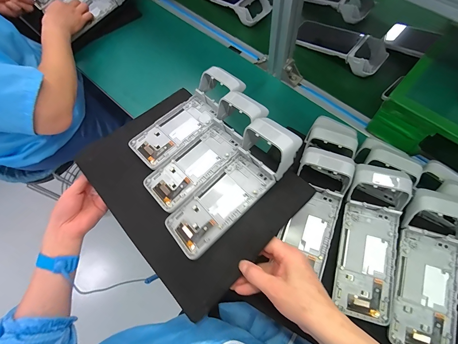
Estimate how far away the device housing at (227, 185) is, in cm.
37.8
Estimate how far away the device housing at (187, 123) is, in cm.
46.5
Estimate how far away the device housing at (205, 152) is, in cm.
41.6
